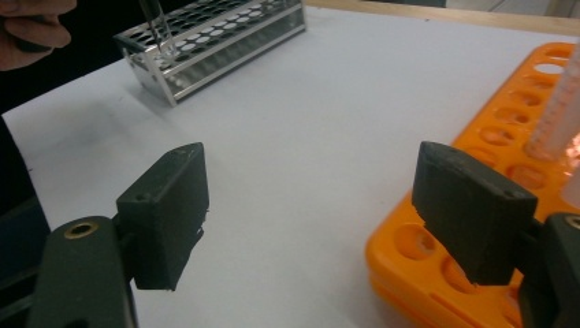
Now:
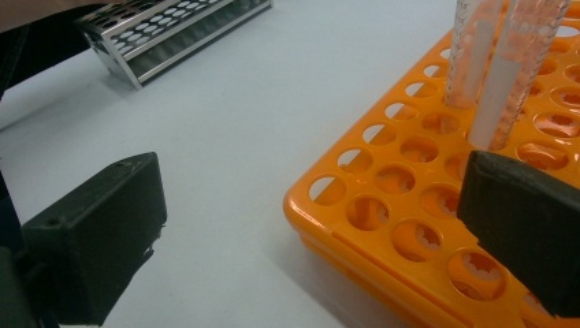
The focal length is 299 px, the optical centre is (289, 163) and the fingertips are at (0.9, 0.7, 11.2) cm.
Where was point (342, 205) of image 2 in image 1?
[435, 262]
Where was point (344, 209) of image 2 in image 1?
[437, 266]
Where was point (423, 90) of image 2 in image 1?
[499, 137]
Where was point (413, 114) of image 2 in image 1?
[494, 163]
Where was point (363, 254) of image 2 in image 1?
[468, 321]
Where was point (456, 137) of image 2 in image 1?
[547, 193]
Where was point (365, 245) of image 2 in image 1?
[472, 312]
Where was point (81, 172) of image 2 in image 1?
[118, 187]
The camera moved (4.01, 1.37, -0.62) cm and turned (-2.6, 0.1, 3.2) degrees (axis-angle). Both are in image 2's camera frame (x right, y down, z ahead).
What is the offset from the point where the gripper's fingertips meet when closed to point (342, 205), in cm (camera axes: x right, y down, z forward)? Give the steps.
Match in image 1: (435, 262)
Lens distortion: small
With the camera's turn undone = (435, 262) rotated by (2.6, -0.1, -3.2) degrees = (437, 239)
Shift in x = 437 - 342 = 95 px
Pixels from centre = 437 - 289 = 148 px
Depth = (focal length × move right - pixels from centre × move ahead) / shift = (299 × 4.01 - 148 × (-0.62)) / 95 = (1198.99 - (-91.76)) / 95 = 1290.75 / 95 = 13.6 cm
Right of the camera = (x - centre x) × depth / focal length = (342 - 289) × 13.6 / 299 = 2.4 cm
Down from the camera = (y - centre y) × depth / focal length = (205 - 163) × 13.6 / 299 = 1.9 cm
From the fingertips = (right, down, depth) - fingertips = (2.4, 1.9, 13.6) - (0.9, 0.7, 11.2) = (1.5, 1.2, 2.4) cm
Between the fingers? no
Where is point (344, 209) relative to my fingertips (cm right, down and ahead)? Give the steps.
Match in image 1: (437, 266)
Lens distortion: small
With the camera's turn undone = (437, 266) rotated by (2.6, -0.1, -3.2) degrees = (439, 243)
Shift in x = 439 - 344 = 95 px
Pixels from centre = 439 - 289 = 150 px
Depth = (focal length × move right - pixels from centre × move ahead) / shift = (299 × 4.01 - 150 × (-0.62)) / 95 = (1198.99 - (-93)) / 95 = 1291.99 / 95 = 13.6 cm
Right of the camera = (x - centre x) × depth / focal length = (344 - 289) × 13.6 / 299 = 2.5 cm
Down from the camera = (y - centre y) × depth / focal length = (209 - 163) × 13.6 / 299 = 2.1 cm
From the fingertips = (right, down, depth) - fingertips = (2.5, 2.1, 13.6) - (0.9, 0.7, 11.2) = (1.6, 1.4, 2.4) cm
Between the fingers? no
